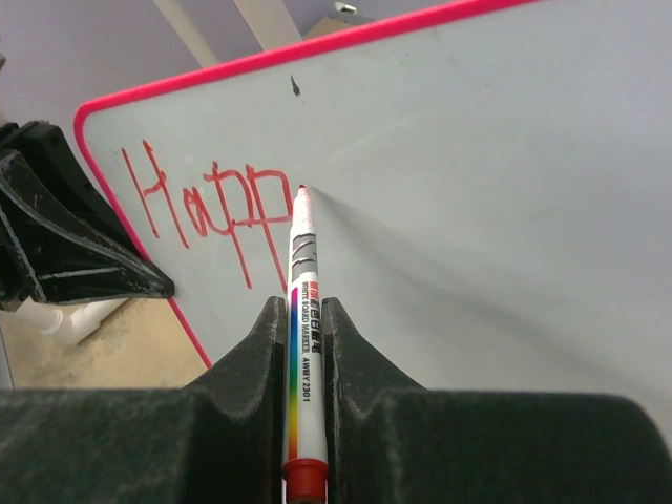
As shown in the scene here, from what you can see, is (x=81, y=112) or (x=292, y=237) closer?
(x=292, y=237)

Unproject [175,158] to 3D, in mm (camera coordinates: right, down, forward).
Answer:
(-83, -49, 233)

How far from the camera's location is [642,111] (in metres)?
0.151

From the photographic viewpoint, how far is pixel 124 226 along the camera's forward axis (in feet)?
0.921

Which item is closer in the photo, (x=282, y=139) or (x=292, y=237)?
(x=292, y=237)

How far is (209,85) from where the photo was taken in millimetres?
202

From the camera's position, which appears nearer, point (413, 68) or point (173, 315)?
point (413, 68)

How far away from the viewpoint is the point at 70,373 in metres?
0.543

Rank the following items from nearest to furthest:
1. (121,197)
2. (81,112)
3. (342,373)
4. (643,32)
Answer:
(342,373) → (643,32) → (81,112) → (121,197)

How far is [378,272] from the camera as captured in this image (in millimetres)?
228

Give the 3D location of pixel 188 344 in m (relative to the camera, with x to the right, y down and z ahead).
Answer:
(-0.165, 0.104, 0.498)

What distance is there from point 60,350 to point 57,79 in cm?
36.0

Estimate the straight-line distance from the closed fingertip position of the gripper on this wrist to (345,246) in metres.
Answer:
0.085

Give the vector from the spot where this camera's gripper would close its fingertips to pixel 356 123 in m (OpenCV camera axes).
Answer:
(0.018, -0.081, 0.040)

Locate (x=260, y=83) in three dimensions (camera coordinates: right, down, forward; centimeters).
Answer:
(-3.2, -7.1, 19.2)

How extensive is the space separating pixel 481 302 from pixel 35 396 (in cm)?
20.3

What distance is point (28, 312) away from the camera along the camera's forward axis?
0.500 meters

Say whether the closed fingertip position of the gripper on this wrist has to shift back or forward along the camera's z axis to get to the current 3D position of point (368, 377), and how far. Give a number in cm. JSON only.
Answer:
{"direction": "back", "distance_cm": 5.3}

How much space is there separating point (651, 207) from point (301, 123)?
5.34 inches

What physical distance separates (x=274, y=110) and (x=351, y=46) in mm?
44

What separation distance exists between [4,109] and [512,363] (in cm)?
66.8

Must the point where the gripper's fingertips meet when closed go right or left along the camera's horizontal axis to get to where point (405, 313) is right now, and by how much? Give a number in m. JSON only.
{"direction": "right", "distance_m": 0.045}

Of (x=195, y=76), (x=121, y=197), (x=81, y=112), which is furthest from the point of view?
(x=121, y=197)

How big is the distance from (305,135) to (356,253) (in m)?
0.063

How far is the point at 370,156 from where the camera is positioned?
0.194 metres

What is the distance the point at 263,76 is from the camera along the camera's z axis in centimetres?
19.0

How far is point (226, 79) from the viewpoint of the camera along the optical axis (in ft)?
0.646
